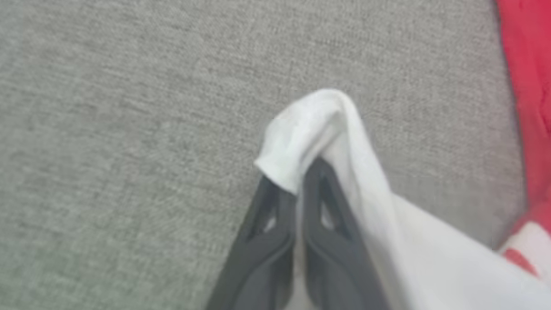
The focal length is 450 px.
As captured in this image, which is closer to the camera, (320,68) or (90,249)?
(90,249)

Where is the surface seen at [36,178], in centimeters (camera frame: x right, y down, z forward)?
(-5.1, 0.5, 9.8)

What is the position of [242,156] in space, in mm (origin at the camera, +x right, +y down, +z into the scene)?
(-8, 0, 107)

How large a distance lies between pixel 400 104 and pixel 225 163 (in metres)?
0.053

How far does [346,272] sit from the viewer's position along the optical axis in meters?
0.073

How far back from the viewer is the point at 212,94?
0.380 ft

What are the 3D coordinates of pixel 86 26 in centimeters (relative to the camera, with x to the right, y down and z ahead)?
(-5.0, -3.4, 12.1)

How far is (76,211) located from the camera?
9.6 cm

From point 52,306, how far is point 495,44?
150mm

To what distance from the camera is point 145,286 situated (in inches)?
3.56

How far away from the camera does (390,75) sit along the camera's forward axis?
13.0 cm

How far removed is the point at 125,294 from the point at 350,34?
0.096 metres

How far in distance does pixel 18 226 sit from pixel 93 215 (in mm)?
14

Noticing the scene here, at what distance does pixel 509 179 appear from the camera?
0.117 meters

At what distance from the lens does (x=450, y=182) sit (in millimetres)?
113

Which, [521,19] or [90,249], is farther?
[521,19]

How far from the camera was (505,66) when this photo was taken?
0.465 ft

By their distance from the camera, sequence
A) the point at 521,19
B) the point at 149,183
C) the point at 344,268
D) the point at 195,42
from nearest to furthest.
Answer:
the point at 344,268
the point at 149,183
the point at 195,42
the point at 521,19

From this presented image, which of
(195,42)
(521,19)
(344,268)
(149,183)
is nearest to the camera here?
(344,268)

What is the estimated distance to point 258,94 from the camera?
118mm

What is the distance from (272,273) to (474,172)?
70 millimetres

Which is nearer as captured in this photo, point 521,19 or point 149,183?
point 149,183
